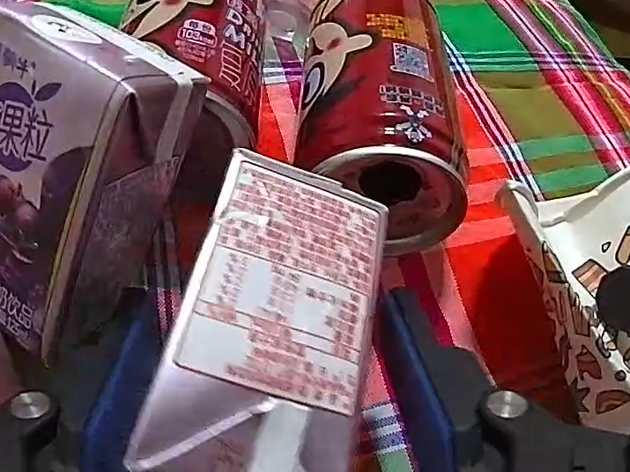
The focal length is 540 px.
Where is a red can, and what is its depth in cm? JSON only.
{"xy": [377, 128], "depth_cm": 13.3}
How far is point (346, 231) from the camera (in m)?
0.106
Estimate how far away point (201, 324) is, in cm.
8.7
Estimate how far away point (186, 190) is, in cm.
16.0
